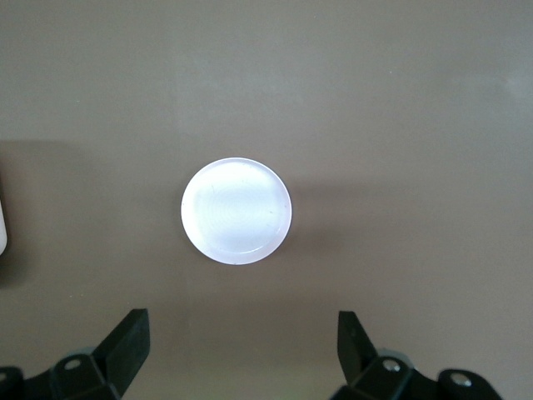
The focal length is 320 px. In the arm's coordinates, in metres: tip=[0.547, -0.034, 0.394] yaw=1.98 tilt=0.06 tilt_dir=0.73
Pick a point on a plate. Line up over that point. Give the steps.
Plate: at (236, 203)
Spot straight below the gripper: (255, 195)
Error right in the image: about -0.033 m
Error up in the image: about -0.014 m
Image right, in the arm's axes = (cos(yaw), sin(yaw)) = (cos(1.98), sin(1.98)) = (-0.398, 0.917)
Image up, in the arm's axes = (-sin(yaw), cos(yaw)) = (-0.917, -0.398)
Move = error right * image right + error up * image up = -0.033 * (-0.398, 0.917) + (-0.014) * (-0.917, -0.398) = (0.026, -0.025) m
Goal = tip + move = (0.547, -0.034) + (0.026, -0.025) = (0.573, -0.059) m
Length of the move = sqrt(0.026^2 + (-0.025)^2) = 0.036 m
Already lined up (within 0.02 m)? 0.036 >= 0.02, so no
